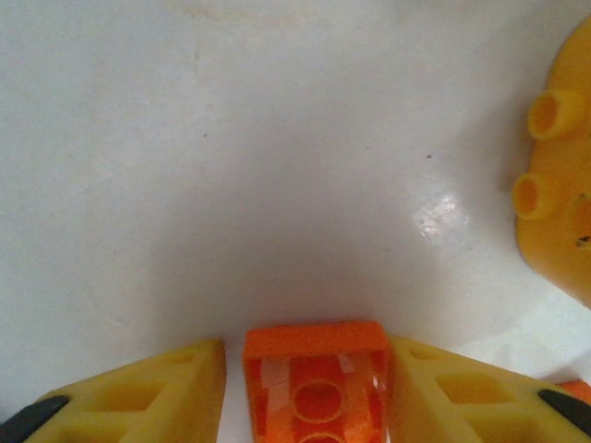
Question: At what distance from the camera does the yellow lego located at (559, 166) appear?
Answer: about 6.7 centimeters

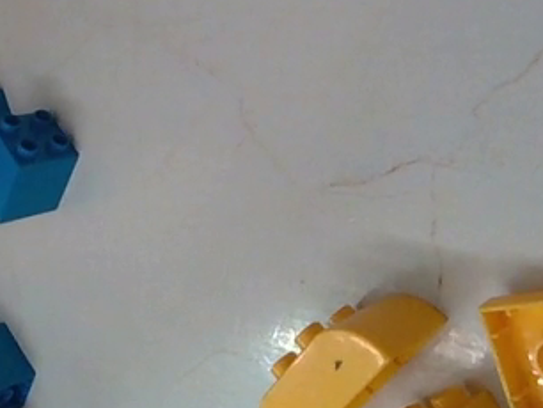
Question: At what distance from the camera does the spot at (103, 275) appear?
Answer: about 32.1 centimeters

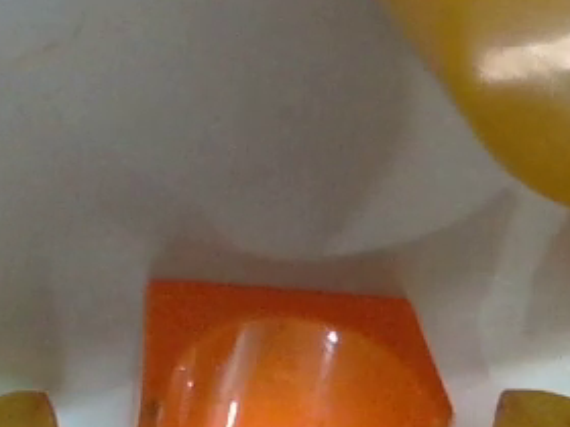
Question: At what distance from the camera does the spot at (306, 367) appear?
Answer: about 8.9 centimeters

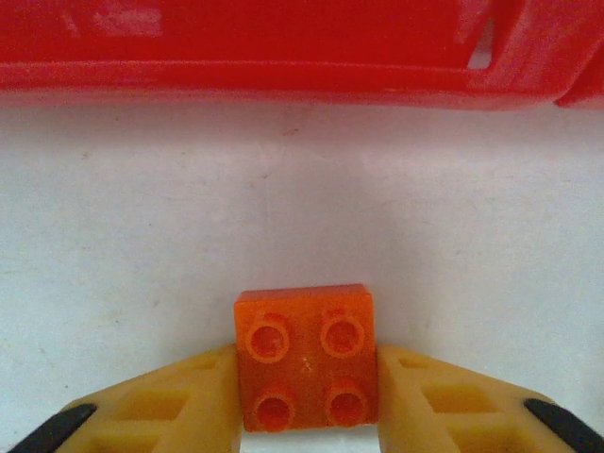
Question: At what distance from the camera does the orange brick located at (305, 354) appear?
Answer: about 8.4 centimeters

